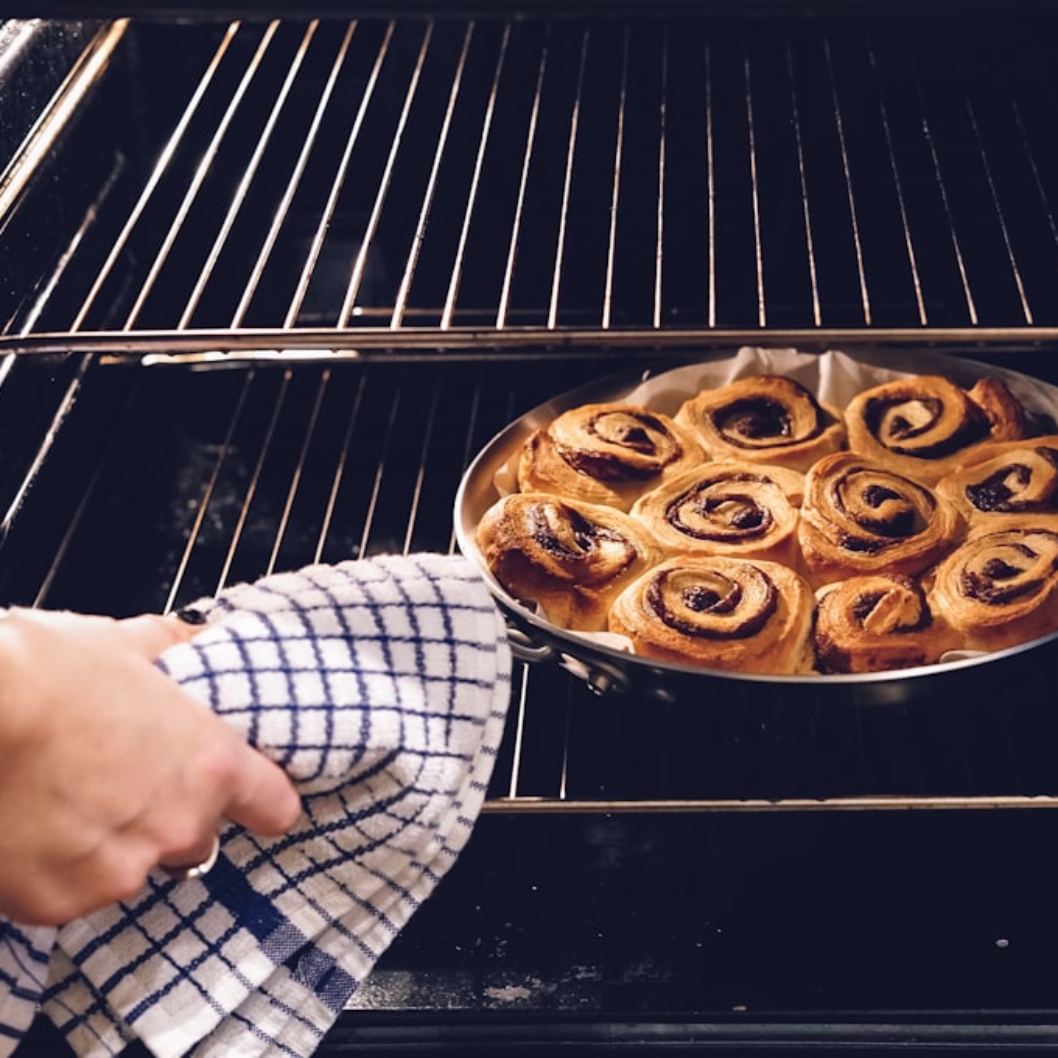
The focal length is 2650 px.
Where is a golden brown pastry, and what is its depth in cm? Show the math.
Position in the image: (719, 615)
Edges: (612, 606), (811, 626)
Apparent span = sqrt((811 - 612)**2 + (626 - 606)**2) = 200 px
True span ~ 6.6 cm
Depth = focal length * true span / apparent span = 2650 * 6.6 / 200 = 87.5 cm
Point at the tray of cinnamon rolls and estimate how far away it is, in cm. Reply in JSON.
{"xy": [808, 520], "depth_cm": 91.6}
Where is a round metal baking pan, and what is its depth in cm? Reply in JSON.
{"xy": [817, 375], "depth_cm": 101.0}
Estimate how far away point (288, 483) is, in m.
1.024
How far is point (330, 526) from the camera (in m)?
0.996
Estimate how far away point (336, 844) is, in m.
0.750
